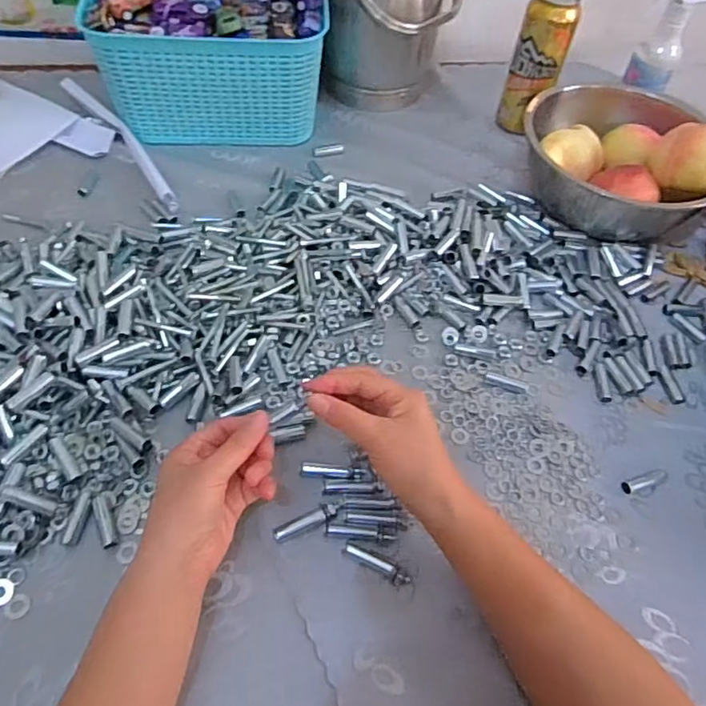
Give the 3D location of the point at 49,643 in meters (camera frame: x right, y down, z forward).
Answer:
(-0.208, 0.199, 0.387)

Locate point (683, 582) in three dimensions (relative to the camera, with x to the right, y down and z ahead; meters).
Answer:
(0.257, 0.178, 0.438)

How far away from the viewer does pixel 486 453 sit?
0.493 metres

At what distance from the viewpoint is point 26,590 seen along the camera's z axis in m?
0.404

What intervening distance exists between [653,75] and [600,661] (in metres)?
0.755

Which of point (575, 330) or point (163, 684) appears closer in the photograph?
point (163, 684)

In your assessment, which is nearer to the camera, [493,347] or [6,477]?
[6,477]

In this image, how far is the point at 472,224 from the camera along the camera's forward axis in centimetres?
60.3

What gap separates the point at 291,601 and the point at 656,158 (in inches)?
23.81

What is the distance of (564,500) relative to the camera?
47.2cm

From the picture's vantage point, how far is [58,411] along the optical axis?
1.543ft

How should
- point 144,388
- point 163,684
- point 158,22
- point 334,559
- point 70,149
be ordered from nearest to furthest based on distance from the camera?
point 163,684, point 334,559, point 144,388, point 158,22, point 70,149

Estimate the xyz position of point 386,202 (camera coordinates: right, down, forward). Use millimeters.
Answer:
(37, -170, 638)

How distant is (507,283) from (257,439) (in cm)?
33.5

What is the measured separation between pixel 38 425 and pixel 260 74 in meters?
0.456

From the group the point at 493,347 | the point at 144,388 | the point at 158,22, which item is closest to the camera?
the point at 144,388

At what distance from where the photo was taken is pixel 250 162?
712mm

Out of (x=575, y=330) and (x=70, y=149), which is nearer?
(x=575, y=330)

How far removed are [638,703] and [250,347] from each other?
0.388 metres

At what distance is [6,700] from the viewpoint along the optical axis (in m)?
0.364

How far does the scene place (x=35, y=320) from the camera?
1.631ft

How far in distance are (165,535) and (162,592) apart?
1.33 inches

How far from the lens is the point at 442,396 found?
0.524m
